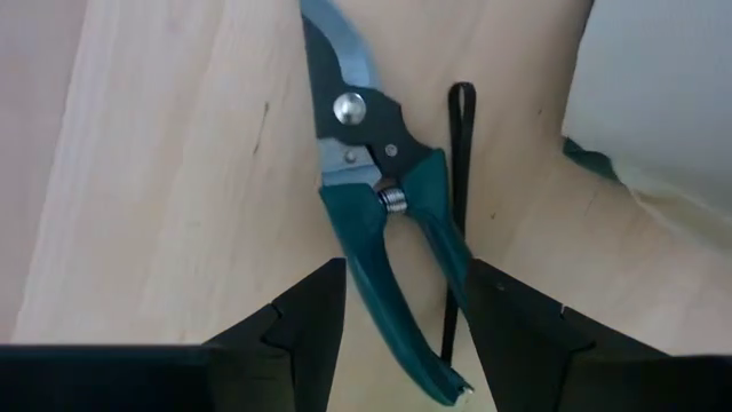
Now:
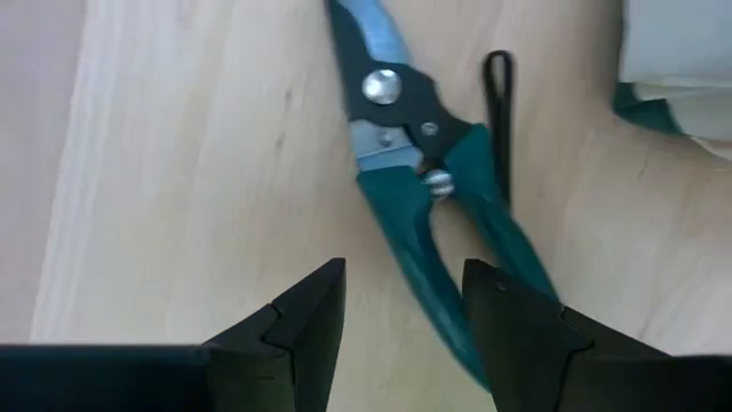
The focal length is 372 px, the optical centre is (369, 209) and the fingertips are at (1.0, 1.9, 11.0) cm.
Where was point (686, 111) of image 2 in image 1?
[624, 164]
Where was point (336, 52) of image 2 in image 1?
[310, 73]
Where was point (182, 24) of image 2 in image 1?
[173, 26]
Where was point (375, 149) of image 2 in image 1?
[339, 165]
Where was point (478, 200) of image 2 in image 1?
[429, 218]
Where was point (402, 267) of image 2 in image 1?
[354, 274]
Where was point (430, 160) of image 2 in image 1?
[389, 178]
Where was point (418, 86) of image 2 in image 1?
[383, 110]
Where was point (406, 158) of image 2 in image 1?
[366, 176]
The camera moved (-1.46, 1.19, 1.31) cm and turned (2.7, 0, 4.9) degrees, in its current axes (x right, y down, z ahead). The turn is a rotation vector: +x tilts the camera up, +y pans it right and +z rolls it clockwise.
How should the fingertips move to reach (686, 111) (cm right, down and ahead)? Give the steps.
In image 1: (624, 164)
Lens distortion: small
With the camera's turn undone = (624, 164) rotated by (-2.7, 0, -4.9) degrees = (618, 160)
Parallax in x = 618 - 686 = -68 px
Pixels from centre = 618 - 369 = 249 px
Depth = (focal length * move right - pixels from centre * move ahead) / parallax = (372 * (-1.46) - 249 * 1.31) / (-68) = (-543.12 - 326.19) / (-68) = -869.31 / (-68) = 12.8 cm
Right of the camera: about 11.1 cm
Down from the camera: about -3.4 cm
Offset = (right, down, depth) - fingertips = (11.1, -3.4, 12.8) - (1.0, 1.9, 11.0) = (10.1, -5.3, 1.8) cm
Would closing now pinch that exact spot? no
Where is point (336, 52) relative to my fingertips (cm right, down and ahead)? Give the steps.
In image 1: (310, 73)
Lens distortion: small
With the camera's turn undone = (310, 73) rotated by (-2.7, 0, -4.9) degrees = (300, 98)
Parallax in y = 98 - 52 = 46 px
Pixels from centre = 98 - 209 = -111 px
Depth = (focal length * move down - pixels from centre * move ahead) / parallax = (372 * 1.19 - (-111) * 1.31) / 46 = (442.68 - (-145.41)) / 46 = 588.09 / 46 = 12.8 cm
Right of the camera = (x - centre x) * depth / focal length = (336 - 369) * 12.8 / 372 = -1.1 cm
Down from the camera = (y - centre y) * depth / focal length = (52 - 209) * 12.8 / 372 = -5.4 cm
Offset = (right, down, depth) - fingertips = (-1.1, -5.4, 12.8) - (1.0, 1.9, 11.0) = (-2.1, -7.3, 1.8) cm
Would closing now pinch that exact spot? no
